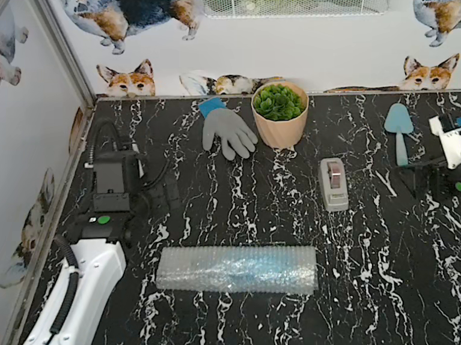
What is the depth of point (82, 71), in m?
1.19
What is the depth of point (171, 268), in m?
0.85
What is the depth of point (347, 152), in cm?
111.2
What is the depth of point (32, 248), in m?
1.00
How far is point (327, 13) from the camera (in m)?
0.94
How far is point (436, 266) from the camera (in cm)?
92.2
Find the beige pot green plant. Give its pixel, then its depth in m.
(280, 111), 1.049 m
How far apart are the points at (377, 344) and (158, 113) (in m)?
0.78
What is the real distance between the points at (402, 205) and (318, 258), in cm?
23.9
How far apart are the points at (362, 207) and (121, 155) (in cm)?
57.5
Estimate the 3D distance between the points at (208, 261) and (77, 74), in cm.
65.0
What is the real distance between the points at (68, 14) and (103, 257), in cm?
75.2
